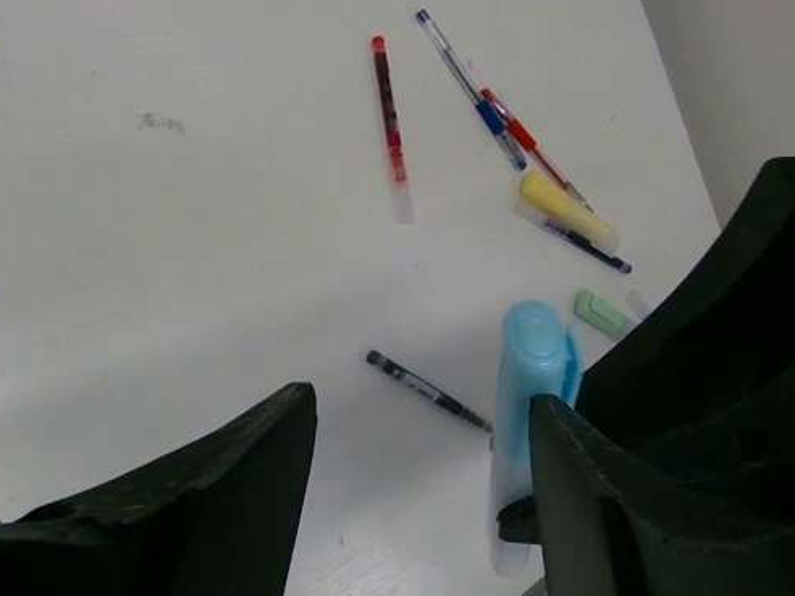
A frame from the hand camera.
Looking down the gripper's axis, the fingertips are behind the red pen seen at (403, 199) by twenty-nine centimetres.
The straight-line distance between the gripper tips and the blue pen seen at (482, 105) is forty-two centimetres.
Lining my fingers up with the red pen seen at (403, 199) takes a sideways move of three centimetres to the left.
